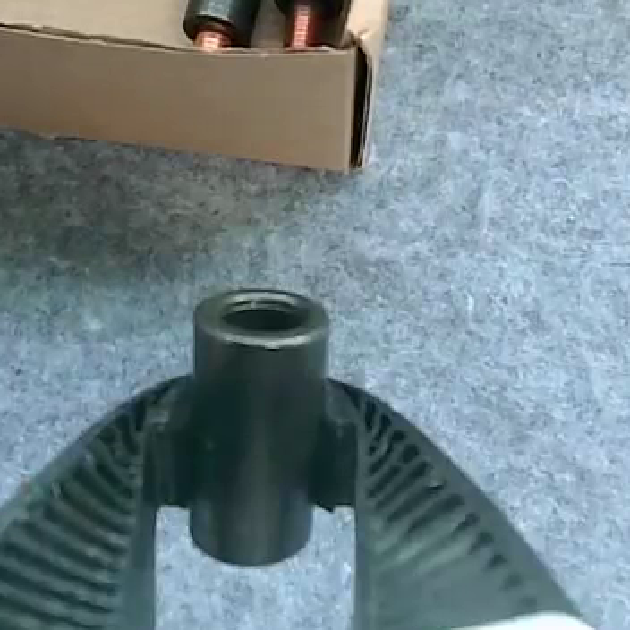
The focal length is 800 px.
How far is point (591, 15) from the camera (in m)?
0.223
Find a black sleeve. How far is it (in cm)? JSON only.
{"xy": [251, 364], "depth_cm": 10.9}
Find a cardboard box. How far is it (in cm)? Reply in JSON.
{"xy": [70, 67], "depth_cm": 16.9}
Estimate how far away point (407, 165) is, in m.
0.212
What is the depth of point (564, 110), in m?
0.215
